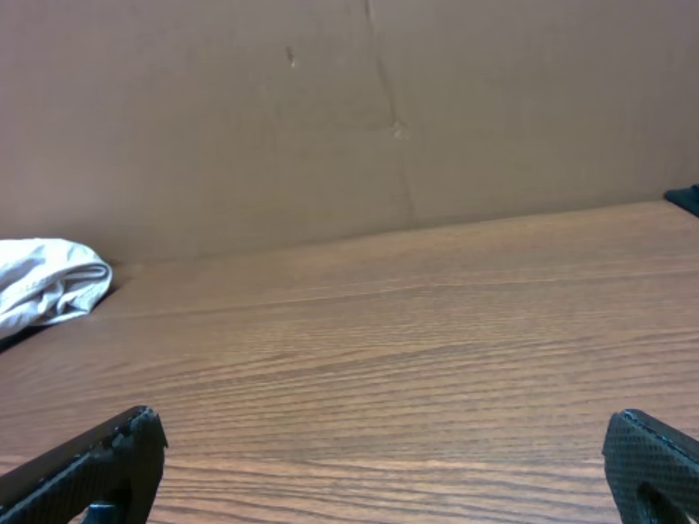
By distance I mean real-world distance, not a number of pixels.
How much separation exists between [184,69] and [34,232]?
40.2 cm

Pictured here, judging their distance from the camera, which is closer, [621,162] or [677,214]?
[677,214]

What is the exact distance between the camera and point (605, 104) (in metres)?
0.517

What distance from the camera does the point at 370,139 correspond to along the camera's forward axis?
1.947ft

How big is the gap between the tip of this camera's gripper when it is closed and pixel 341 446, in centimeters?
26.0

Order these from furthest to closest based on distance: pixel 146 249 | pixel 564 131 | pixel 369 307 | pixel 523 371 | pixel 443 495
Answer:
pixel 146 249, pixel 564 131, pixel 369 307, pixel 523 371, pixel 443 495

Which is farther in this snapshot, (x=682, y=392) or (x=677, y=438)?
(x=682, y=392)

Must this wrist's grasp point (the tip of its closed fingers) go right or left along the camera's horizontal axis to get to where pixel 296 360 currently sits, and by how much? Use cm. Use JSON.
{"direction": "left", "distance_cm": 5.5}

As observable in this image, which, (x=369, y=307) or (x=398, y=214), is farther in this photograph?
(x=398, y=214)

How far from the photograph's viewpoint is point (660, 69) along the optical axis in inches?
19.19

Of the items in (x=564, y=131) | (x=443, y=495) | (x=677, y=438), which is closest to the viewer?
(x=677, y=438)

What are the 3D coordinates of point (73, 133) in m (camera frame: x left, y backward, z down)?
(0.376, -0.669, -0.176)

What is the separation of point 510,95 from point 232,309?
16.07 inches

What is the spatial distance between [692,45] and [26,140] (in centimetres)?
84.6

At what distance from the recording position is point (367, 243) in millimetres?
638

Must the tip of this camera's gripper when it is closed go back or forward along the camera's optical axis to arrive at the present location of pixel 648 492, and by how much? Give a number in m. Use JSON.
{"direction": "back", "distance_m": 0.017}

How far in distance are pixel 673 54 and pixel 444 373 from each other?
0.427 m

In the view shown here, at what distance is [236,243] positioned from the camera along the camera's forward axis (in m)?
0.717

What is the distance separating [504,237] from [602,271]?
135mm

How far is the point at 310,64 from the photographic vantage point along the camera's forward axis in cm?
55.9

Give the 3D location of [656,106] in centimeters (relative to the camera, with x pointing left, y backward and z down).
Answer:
(-34.8, -50.8, -17.6)

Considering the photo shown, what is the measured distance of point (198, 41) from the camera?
0.567 meters

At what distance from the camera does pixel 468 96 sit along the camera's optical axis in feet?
1.785

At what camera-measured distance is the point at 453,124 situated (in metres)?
0.564

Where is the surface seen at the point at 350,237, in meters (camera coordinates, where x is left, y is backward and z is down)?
(-0.002, -0.668, -0.034)

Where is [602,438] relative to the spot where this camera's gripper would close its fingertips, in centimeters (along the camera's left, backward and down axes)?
(-15.2, -19.0, 7.7)

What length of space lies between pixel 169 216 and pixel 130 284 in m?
0.115
